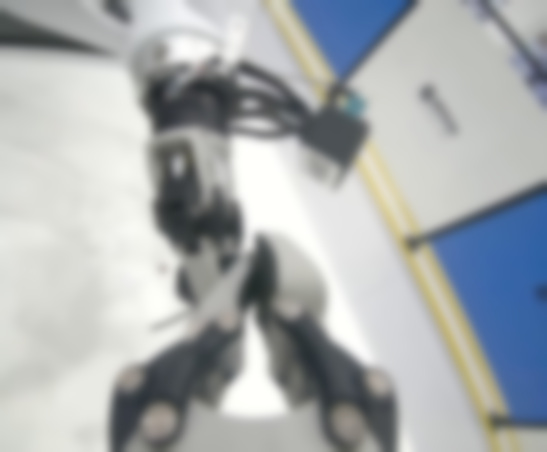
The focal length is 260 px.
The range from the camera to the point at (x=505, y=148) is 1.38 metres.
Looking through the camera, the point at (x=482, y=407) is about 1.65 metres away.
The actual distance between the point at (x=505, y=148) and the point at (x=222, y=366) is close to 1.89 metres.
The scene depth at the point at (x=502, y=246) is 1.53 metres.
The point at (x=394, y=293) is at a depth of 1.56 metres.
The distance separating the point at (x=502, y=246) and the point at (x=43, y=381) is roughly 2.07 metres.
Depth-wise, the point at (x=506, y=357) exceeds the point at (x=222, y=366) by 1.55 metres.
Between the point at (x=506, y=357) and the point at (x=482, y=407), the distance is 0.38 metres.
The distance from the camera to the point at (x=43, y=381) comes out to 0.26 metres.
